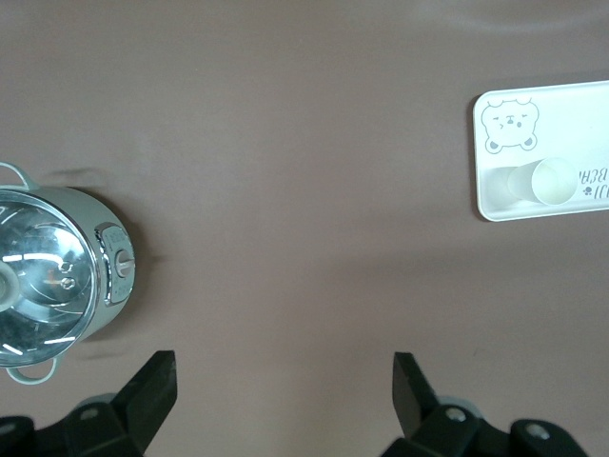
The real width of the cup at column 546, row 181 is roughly 2.7 in.
